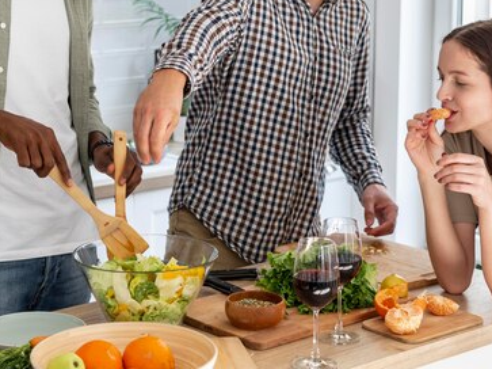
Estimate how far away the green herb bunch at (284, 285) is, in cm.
223.8
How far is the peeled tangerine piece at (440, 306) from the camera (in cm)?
218.8
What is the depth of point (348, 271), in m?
2.051
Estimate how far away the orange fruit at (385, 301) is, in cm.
215.8
